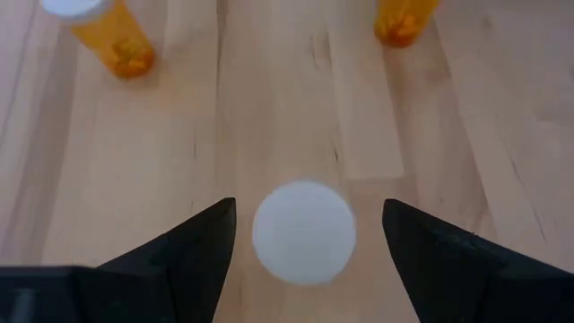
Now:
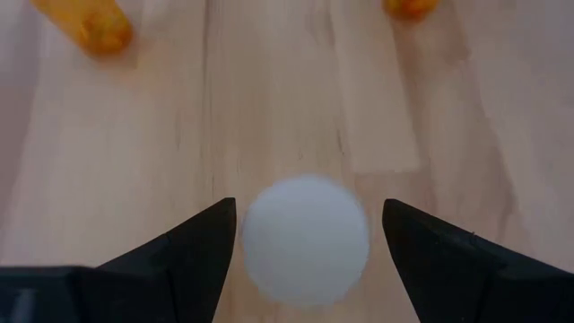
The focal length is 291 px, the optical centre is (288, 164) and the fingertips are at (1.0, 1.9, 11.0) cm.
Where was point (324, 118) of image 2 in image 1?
[321, 131]
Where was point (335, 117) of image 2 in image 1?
[331, 130]
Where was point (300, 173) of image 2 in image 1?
[300, 179]
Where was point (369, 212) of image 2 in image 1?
[360, 213]
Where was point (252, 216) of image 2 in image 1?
[259, 218]
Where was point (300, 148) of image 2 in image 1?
[300, 157]
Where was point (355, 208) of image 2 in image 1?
[346, 211]
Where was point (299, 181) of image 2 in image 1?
[300, 186]
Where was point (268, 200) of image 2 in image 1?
[276, 201]
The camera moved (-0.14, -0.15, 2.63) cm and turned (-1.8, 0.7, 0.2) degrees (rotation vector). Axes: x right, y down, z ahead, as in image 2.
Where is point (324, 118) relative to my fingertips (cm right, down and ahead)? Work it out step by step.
Match in image 1: (321, 131)
Lens distortion: small
Without the rotation = (321, 131) rotated by (1.8, -0.7, -0.2) degrees = (317, 122)
Parallax in x = 317 − 324 = -7 px, too small to triangulate
Estimated depth ≈ 18.6 cm
Right of the camera = (x − centre x) × depth / focal length = (324 − 288) × 18.6 / 291 = 2.3 cm
Down from the camera = (y − centre y) × depth / focal length = (118 − 164) × 18.6 / 291 = -2.9 cm
From the fingertips = (right, down, depth) − fingertips = (2.3, -2.9, 18.6) − (1.0, 1.9, 11.0) = (1.3, -4.8, 7.6) cm
Would the fingertips close on that exact spot? no
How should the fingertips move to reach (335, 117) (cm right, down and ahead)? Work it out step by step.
Match in image 1: (331, 130)
Lens distortion: small
Without the rotation = (331, 130) rotated by (1.8, -0.7, -0.2) degrees = (327, 121)
Parallax in x = 327 − 335 = -8 px, too small to triangulate
Estimated depth ≈ 18.6 cm
Right of the camera = (x − centre x) × depth / focal length = (335 − 288) × 18.6 / 291 = 3.0 cm
Down from the camera = (y − centre y) × depth / focal length = (117 − 164) × 18.6 / 291 = -3.0 cm
From the fingertips = (right, down, depth) − fingertips = (3.0, -3.0, 18.6) − (1.0, 1.9, 11.0) = (2.0, -4.9, 7.6) cm
Would the fingertips close on that exact spot? no
